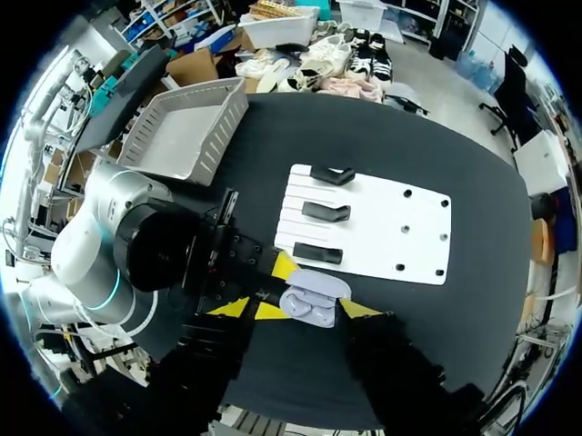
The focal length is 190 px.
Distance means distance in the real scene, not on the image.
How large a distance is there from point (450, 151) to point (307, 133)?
1.020 ft

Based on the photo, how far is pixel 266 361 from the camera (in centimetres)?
27.6

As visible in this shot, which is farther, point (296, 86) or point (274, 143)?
point (296, 86)

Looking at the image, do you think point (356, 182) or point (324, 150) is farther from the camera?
point (324, 150)

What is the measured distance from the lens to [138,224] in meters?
0.100

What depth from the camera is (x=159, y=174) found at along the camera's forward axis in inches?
11.30

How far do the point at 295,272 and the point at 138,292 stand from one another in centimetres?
45.6

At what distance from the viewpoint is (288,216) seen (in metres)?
0.303

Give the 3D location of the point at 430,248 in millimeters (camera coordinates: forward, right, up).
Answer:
(260, 225, -34)

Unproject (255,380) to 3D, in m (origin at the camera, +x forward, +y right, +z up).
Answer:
(0.271, -0.075, -0.286)

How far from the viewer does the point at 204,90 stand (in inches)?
13.19

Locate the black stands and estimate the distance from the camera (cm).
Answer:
(326, 211), 27.3 cm

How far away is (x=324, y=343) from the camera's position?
26.9cm

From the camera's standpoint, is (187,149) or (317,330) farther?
(187,149)

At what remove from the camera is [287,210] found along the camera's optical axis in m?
0.305

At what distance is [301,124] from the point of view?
339mm

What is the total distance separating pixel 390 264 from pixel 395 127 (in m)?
0.268

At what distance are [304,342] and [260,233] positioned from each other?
0.197m
